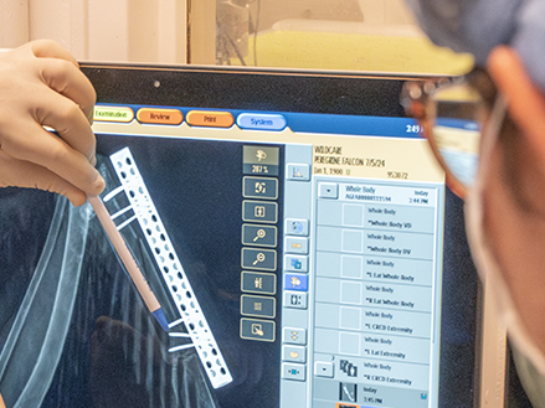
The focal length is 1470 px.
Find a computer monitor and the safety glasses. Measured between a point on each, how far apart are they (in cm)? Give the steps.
Computer monitor: pixel (240, 344), depth ~ 102.2 cm
Safety glasses: pixel (453, 122), depth ~ 70.9 cm
Gap in the image plane ~ 13.4 cm
Depth gap = 102.2 - 70.9 = 31.3 cm
Distance = sqrt(gap in the image plane**2 + depth gap**2) = sqrt(13.4**2 + 31.3**2) = 34.0 cm
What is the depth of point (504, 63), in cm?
64.4
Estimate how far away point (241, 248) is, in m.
1.012
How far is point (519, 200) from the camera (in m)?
0.672
